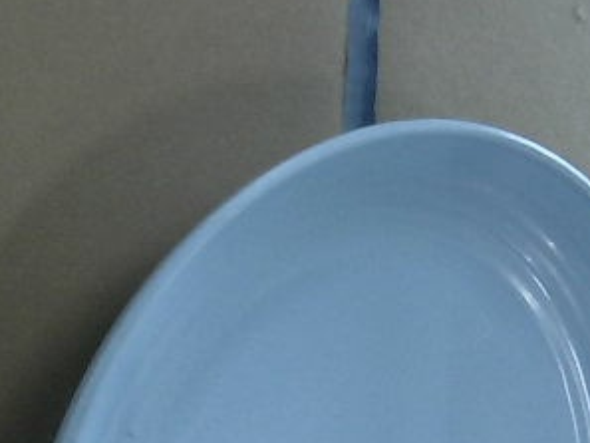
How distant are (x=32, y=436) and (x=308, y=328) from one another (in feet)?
0.217

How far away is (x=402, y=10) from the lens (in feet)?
0.763

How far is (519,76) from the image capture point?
0.845 feet

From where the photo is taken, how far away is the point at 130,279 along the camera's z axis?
18.6 centimetres

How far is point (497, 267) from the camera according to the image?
9.45 inches

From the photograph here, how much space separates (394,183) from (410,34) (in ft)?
0.151

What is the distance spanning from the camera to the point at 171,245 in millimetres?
192

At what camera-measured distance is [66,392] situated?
177 mm

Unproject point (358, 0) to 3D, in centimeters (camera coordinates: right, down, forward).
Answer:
(1.5, -5.2, 22.4)

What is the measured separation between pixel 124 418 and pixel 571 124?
0.160 meters

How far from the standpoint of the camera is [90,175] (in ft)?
0.594

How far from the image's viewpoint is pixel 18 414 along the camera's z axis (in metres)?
0.170

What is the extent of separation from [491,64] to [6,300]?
0.144 metres

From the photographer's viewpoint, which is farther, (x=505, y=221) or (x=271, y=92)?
(x=505, y=221)

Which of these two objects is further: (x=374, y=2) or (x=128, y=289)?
(x=374, y=2)

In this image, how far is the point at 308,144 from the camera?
0.703ft

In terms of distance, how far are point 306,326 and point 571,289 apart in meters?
0.081

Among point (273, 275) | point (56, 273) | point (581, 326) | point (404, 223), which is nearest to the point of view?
point (56, 273)

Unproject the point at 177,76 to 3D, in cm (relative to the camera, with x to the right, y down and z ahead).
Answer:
(-2.5, -3.0, 19.4)

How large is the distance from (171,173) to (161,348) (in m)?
0.039

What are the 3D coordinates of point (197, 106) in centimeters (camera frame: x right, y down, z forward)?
(-2.1, -2.4, 19.6)

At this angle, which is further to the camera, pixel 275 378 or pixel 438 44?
pixel 438 44

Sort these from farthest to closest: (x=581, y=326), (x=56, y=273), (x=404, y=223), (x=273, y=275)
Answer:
(x=581, y=326), (x=404, y=223), (x=273, y=275), (x=56, y=273)
